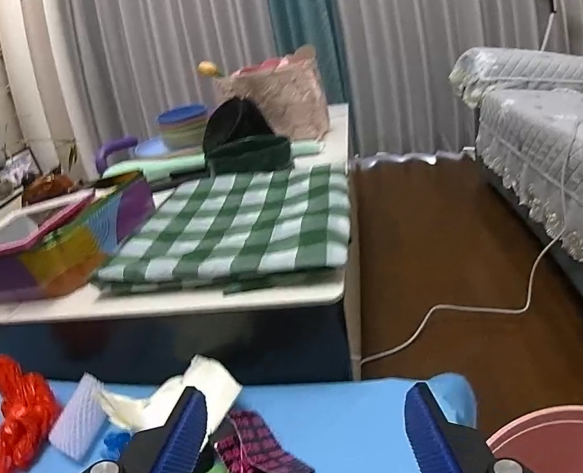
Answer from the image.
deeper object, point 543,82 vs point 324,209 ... point 543,82
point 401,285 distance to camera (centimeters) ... 100
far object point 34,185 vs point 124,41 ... point 124,41
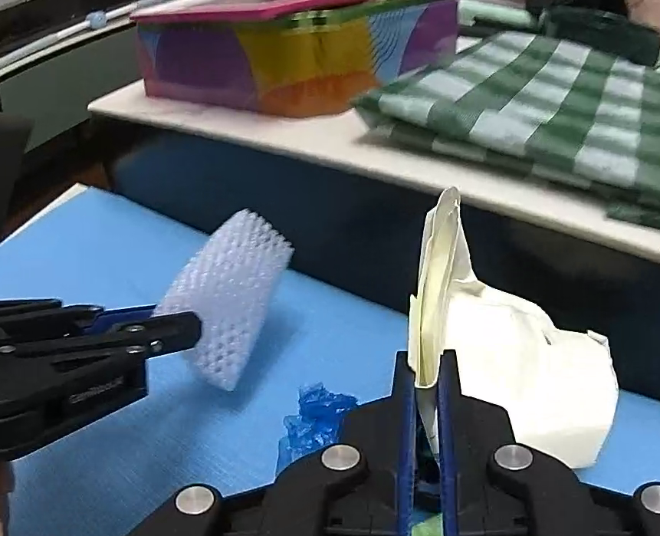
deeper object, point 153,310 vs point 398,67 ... point 398,67
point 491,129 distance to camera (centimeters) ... 23
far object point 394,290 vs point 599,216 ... point 394,290
